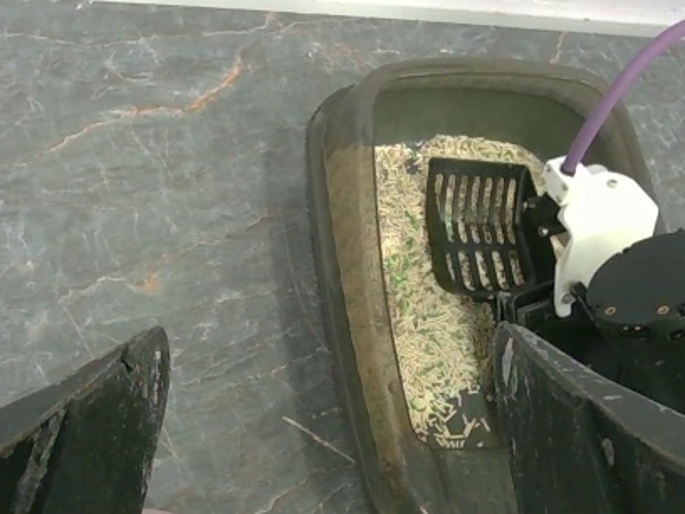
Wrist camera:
Does the point at <292, 319> appear deeper in the image than the point at <61, 487>? Answer yes or no.

Yes.

Is the point at <190, 368> out past 20 cm from the camera? Answer yes or no.

Yes.

Straight-line distance, the point at <61, 487> to the point at <190, 368> (centimetres)?

36.2 cm.

Can you see whether the point at <292, 272> or the point at <177, 451> is farther from the camera?

The point at <292, 272>.

